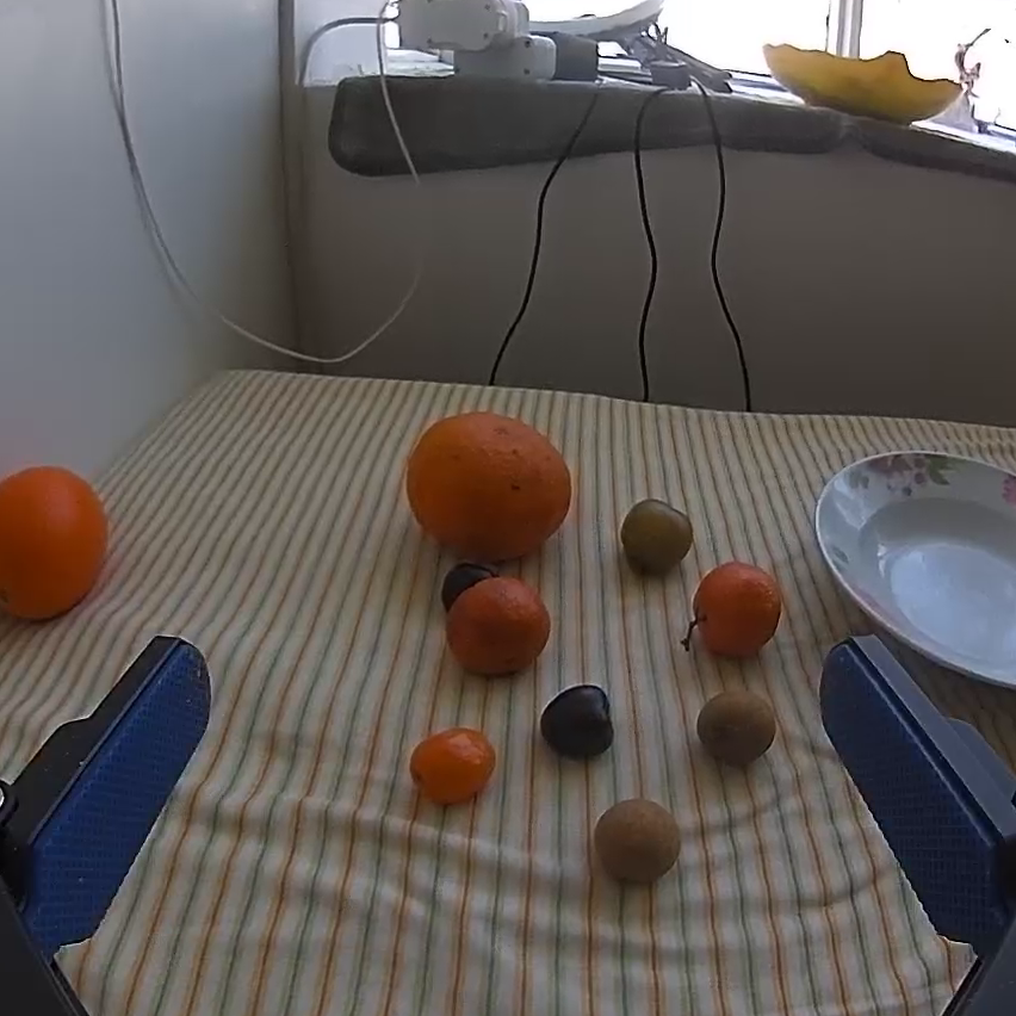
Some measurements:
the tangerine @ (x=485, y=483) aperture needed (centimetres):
7.2
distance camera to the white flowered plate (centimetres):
30.9
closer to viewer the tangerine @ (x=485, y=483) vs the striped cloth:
striped cloth
